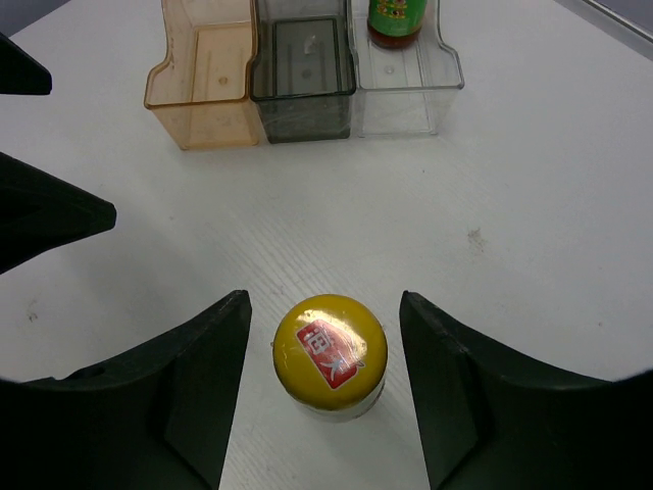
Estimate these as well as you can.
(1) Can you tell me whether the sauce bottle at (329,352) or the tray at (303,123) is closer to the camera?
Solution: The sauce bottle
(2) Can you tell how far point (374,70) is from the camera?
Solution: About 0.380 m
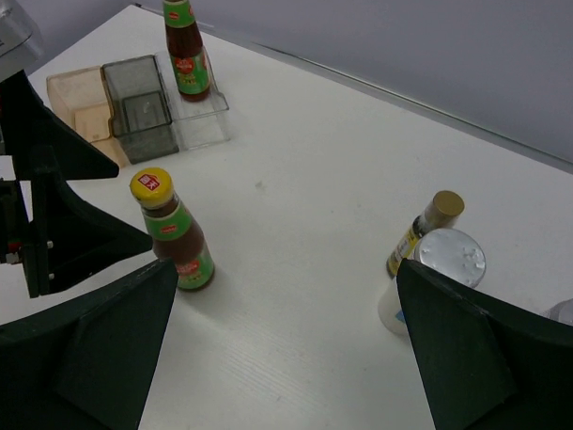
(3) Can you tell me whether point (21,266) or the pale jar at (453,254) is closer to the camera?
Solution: The pale jar at (453,254)
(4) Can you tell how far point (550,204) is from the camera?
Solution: About 0.517 m
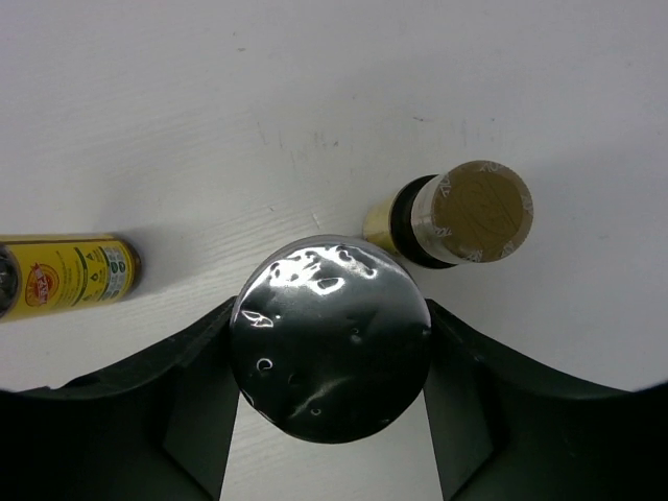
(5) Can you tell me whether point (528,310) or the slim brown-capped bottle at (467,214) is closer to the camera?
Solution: The slim brown-capped bottle at (467,214)
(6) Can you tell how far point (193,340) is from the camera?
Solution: About 0.102 m
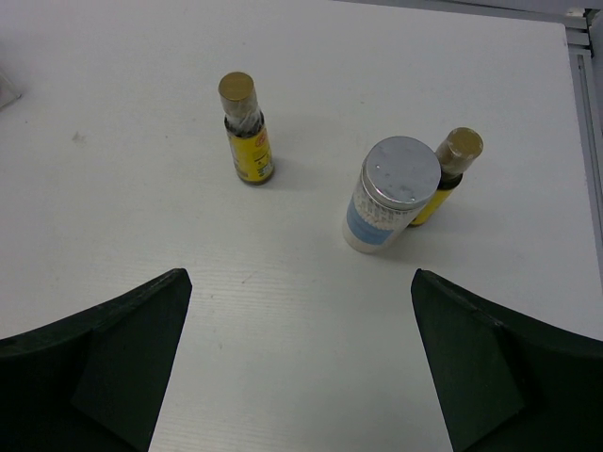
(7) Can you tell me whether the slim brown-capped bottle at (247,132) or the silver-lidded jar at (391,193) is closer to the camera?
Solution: The silver-lidded jar
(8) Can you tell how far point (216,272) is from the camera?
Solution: About 0.396 m
